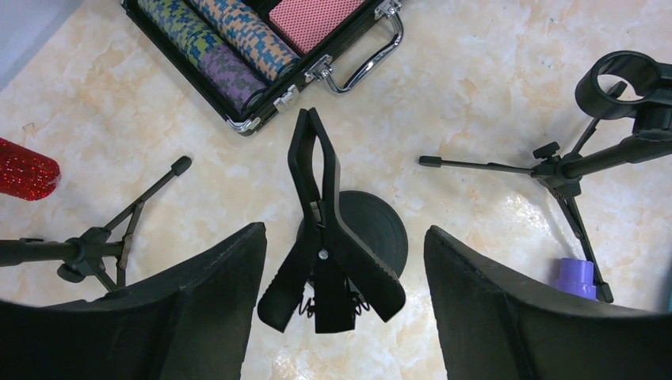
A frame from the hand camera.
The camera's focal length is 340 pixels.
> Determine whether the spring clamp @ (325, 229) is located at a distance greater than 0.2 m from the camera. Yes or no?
no
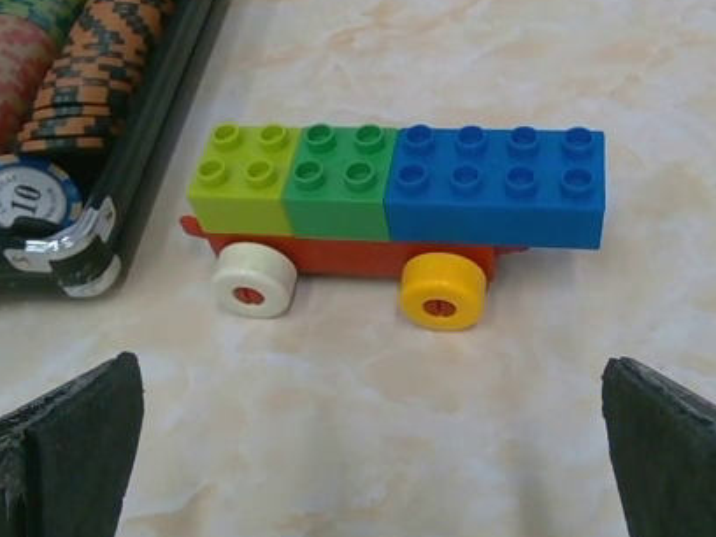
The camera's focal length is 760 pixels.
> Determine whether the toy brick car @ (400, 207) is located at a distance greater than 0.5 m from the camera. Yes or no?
no
